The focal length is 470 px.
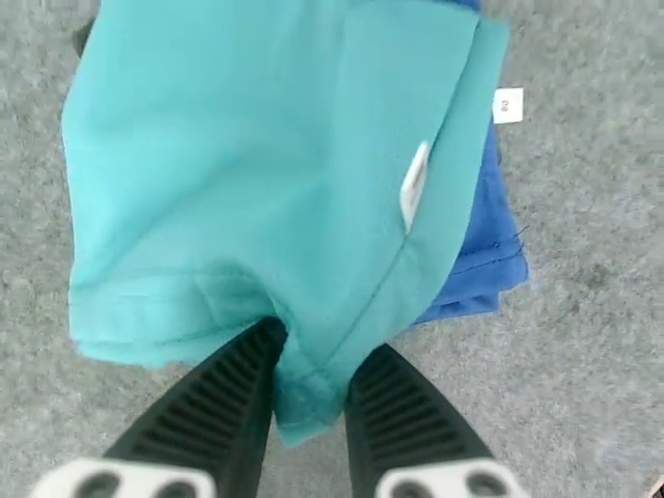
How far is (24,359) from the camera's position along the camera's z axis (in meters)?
0.258

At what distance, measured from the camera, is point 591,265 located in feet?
0.808

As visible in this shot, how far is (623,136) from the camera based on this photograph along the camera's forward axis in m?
0.240

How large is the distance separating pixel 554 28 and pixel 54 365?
0.318 metres

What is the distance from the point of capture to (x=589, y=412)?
253 mm

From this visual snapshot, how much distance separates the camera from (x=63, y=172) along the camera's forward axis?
248mm

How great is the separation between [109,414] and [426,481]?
239mm

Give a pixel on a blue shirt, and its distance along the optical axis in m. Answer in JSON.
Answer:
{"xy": [488, 249], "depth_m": 0.197}

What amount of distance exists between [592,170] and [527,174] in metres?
0.033

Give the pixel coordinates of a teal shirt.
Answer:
[259, 156]

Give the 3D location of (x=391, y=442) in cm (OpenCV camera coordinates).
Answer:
(0.9, 3.6, 8.7)

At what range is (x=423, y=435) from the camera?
0.288 feet

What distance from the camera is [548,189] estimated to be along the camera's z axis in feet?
0.797

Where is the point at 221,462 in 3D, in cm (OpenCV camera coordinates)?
(-2.1, 3.7, 8.2)

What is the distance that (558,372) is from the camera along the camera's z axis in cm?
25.2

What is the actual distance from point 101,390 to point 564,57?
0.301 metres
